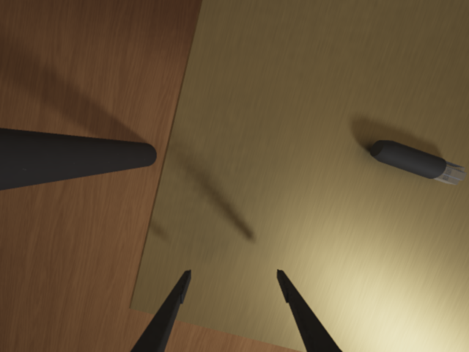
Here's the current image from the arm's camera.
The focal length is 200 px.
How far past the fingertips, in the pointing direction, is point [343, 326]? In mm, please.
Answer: 14 mm.
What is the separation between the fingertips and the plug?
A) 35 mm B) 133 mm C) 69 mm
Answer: B
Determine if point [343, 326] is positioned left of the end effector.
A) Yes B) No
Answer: B
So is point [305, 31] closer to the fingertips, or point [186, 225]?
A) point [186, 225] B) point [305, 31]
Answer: A
